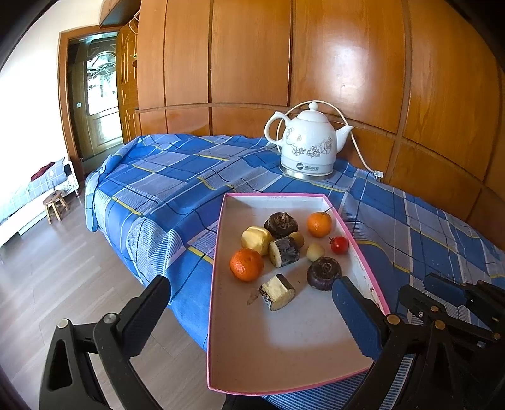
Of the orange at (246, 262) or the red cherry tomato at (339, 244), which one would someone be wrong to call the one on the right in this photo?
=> the orange
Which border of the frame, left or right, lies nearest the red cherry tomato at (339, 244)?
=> right
